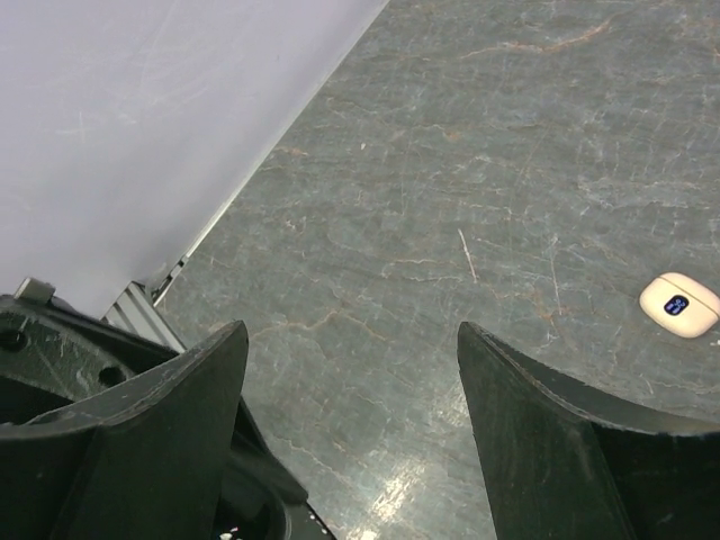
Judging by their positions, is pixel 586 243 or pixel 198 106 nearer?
pixel 586 243

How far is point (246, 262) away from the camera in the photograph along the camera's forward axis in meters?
0.623

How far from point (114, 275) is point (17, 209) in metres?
0.168

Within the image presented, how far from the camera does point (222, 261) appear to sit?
2.117 ft

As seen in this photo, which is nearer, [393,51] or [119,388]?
[119,388]

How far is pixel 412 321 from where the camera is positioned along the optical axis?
1.577 feet

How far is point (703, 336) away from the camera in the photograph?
14.24 inches

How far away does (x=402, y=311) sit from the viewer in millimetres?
491

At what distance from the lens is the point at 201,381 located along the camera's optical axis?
0.344 ft

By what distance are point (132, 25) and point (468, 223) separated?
0.486 metres

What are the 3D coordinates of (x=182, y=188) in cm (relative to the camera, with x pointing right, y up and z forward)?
(-28.1, 13.2, 70.4)

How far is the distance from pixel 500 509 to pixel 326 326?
425 millimetres

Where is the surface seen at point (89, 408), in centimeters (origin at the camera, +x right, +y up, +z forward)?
(-4.9, -2.5, 7.9)

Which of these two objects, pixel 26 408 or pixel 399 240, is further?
pixel 399 240

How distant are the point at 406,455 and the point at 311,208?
340 millimetres

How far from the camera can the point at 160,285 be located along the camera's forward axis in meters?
0.708

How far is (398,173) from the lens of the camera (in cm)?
56.6

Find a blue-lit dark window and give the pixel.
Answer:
(678, 305)
